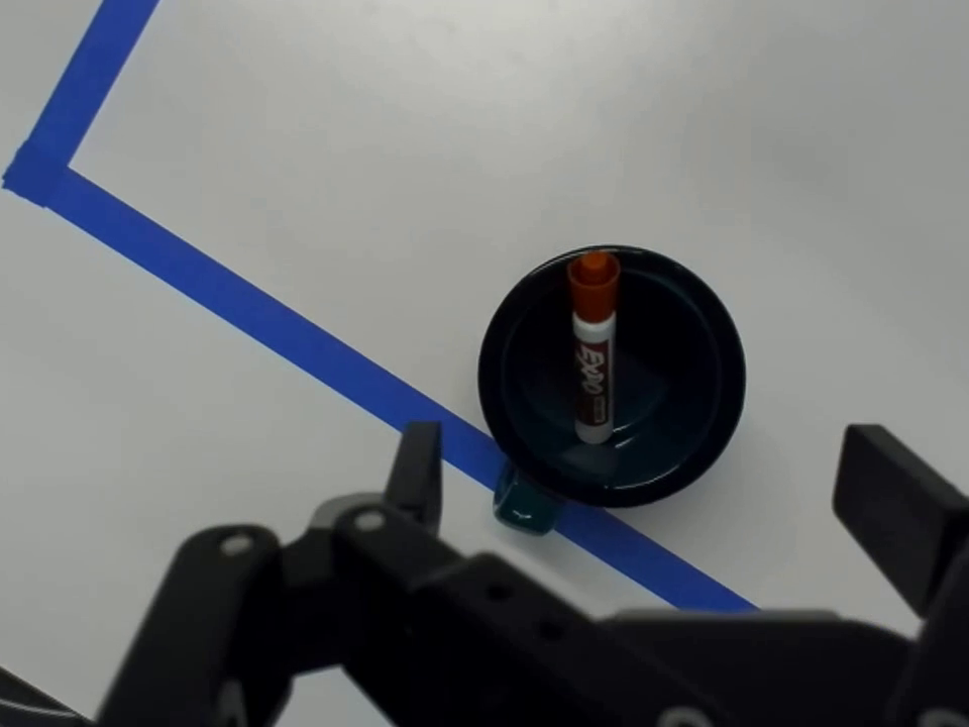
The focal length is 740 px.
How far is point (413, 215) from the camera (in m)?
0.37
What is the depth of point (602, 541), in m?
0.39
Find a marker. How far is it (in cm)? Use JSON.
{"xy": [594, 269], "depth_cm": 26.3}
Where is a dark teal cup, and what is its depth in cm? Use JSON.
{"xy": [678, 349], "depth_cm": 32.7}
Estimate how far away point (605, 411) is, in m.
0.33
